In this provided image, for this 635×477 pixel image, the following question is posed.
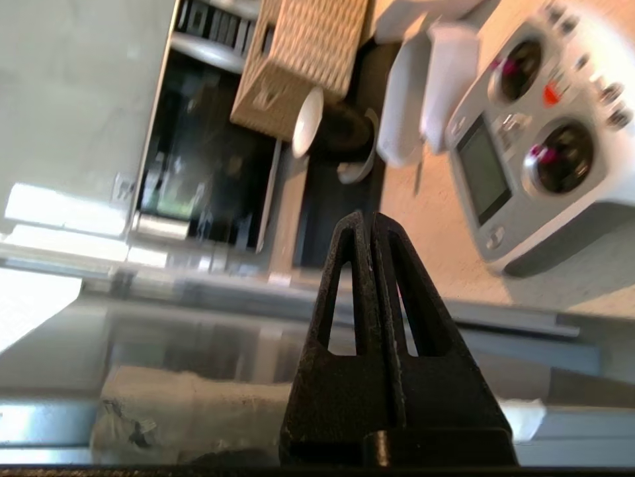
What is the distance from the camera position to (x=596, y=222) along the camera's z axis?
301mm

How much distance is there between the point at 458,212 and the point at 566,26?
19.2 cm

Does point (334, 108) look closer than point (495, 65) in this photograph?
No

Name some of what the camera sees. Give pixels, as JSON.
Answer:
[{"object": "white handheld controller", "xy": [563, 125]}, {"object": "wicker basket", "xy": [303, 53]}]

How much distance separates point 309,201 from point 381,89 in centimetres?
26.2

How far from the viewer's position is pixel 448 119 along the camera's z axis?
0.423m

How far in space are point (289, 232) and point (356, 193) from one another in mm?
301

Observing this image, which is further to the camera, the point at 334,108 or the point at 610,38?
the point at 334,108

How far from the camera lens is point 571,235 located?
306mm

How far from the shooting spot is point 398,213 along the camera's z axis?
21.15 inches

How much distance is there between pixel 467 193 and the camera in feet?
1.214

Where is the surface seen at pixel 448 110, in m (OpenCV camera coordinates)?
(0.134, -0.131, 0.432)

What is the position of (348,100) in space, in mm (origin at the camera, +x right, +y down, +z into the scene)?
(52, -232, 715)

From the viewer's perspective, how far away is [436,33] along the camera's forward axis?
449 mm

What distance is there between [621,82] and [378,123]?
399 mm

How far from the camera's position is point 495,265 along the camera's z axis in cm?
33.5

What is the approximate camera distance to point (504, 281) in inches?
14.59
